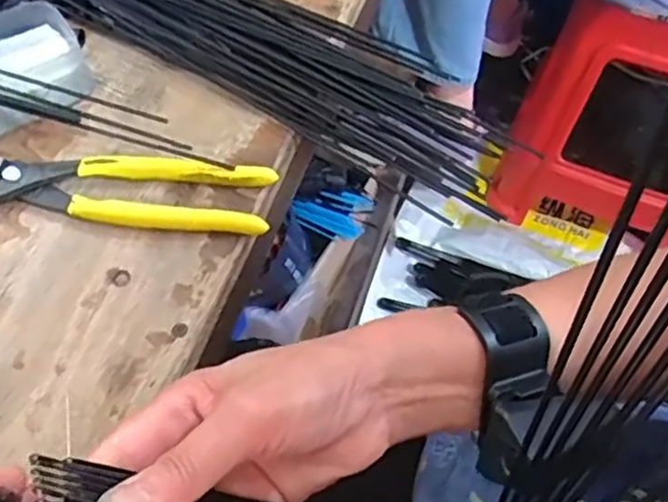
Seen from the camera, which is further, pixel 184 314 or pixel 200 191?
pixel 200 191

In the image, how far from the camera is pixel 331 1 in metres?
0.522

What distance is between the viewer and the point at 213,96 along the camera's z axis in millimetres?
473

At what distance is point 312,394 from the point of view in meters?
0.261

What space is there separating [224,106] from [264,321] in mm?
540

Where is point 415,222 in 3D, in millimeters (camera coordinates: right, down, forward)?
(158, -55, 1310)

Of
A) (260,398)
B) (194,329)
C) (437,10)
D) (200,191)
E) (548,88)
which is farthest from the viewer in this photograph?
(548,88)

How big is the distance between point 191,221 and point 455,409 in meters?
0.191

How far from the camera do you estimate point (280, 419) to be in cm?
25.1

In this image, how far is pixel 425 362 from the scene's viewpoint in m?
0.295

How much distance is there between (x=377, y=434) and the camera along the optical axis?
0.286 m

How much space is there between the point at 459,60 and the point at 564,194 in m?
0.333

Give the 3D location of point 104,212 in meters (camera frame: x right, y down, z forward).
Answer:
(-0.134, -0.022, 0.408)

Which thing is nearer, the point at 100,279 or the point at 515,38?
the point at 100,279

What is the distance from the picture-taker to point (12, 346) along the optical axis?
37.1 cm

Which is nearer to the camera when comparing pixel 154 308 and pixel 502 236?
pixel 154 308

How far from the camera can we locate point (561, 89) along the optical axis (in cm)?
119.9

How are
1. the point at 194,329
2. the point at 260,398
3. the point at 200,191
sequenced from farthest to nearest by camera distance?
the point at 200,191, the point at 194,329, the point at 260,398

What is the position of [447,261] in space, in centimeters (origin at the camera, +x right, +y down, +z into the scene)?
(21.3, 2.0, 126.6)

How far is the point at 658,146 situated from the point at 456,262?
56.2cm

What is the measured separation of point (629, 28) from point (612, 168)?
2.161 ft

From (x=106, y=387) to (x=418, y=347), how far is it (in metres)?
0.169

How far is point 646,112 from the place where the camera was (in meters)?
1.353
